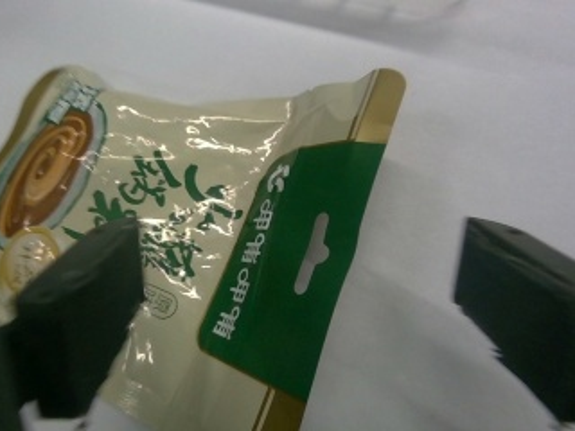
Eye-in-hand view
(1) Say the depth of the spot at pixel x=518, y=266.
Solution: Estimated at 0.073 m.
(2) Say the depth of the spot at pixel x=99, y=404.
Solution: Estimated at 0.126 m.
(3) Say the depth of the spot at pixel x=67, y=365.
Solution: Estimated at 0.061 m.
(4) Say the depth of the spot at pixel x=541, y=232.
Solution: Estimated at 0.134 m.
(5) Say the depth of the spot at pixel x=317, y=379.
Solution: Estimated at 0.122 m.
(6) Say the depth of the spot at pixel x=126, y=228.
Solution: Estimated at 0.086 m.
